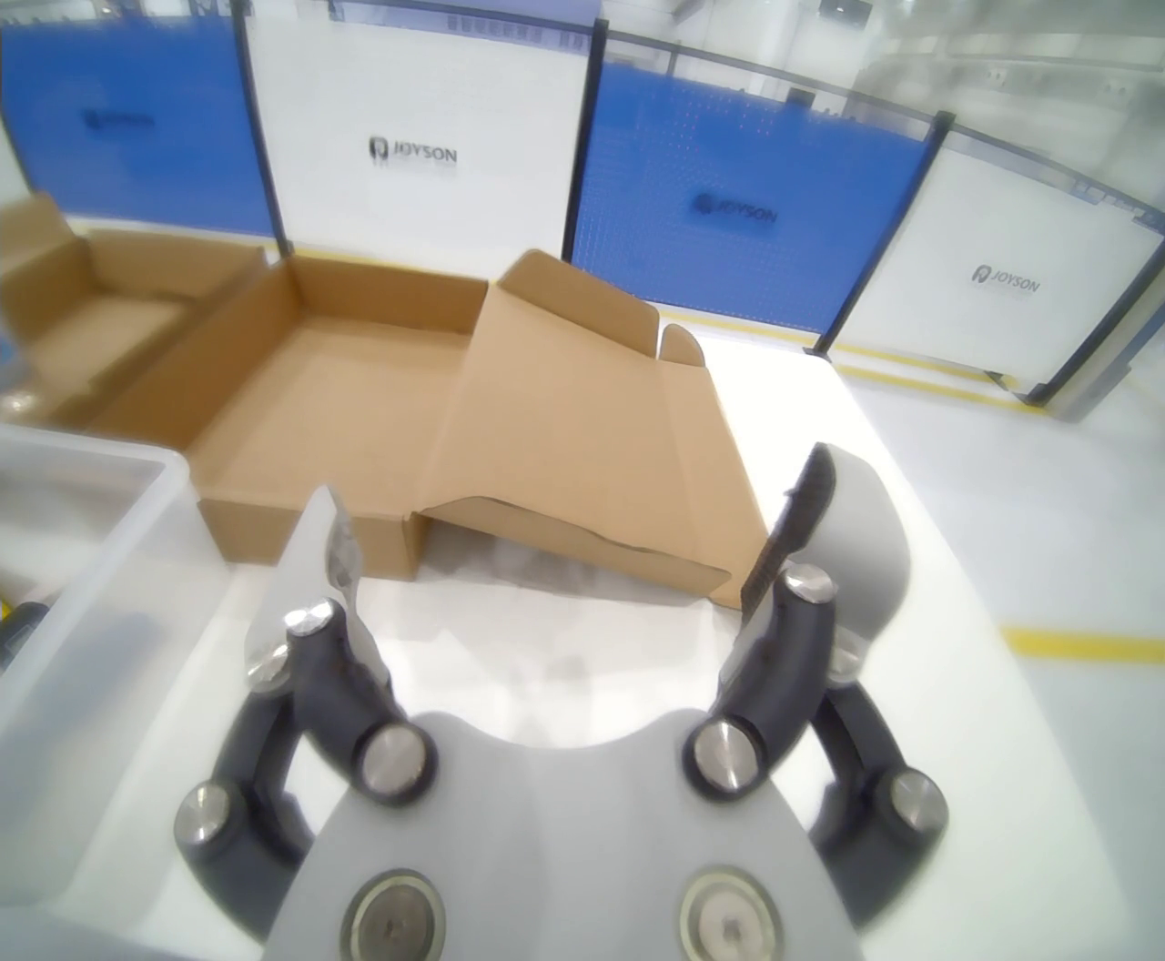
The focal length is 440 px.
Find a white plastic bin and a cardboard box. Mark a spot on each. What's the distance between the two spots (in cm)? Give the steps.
White plastic bin: at (127, 571), depth ≈ 18.1 cm
Cardboard box: at (523, 409), depth ≈ 34.2 cm
Difference in the image plane ≈ 18.0 cm
Depth difference = 34.2 - 18.1 = 16.1 cm
Straight-line distance = √(difference in the image plane² + depth difference²) = √(18.0² + 16.1²) = 24.1 cm
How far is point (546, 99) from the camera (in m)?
1.792
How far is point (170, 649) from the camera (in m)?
0.220
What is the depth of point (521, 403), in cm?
34.4
